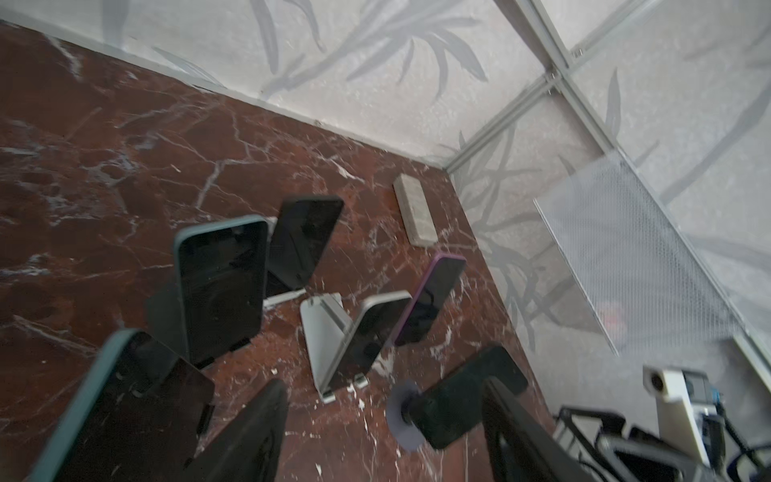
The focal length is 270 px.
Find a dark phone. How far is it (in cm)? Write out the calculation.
Location: (445, 412)
Opposite edges: (420, 430), (514, 362)
Size in pixels = √((514 − 420)² + (430 − 362)²) = 116 px
Physical size ≈ 14.4 cm
Depth = focal length × physical size / size in pixels = 270 × 14.4 / 116 = 33.5 cm
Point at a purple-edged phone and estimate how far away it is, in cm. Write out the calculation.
Location: (445, 268)
Opposite edges: (404, 344), (453, 254)
Size in pixels = √((453 − 404)² + (344 − 254)²) = 102 px
Physical size ≈ 14.6 cm
Depth = focal length × physical size / size in pixels = 270 × 14.6 / 102 = 38.6 cm
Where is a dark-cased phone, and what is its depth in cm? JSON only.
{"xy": [221, 252], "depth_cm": 21.4}
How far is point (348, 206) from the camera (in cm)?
51.8
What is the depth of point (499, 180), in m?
0.82
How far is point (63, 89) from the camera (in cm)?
30.6
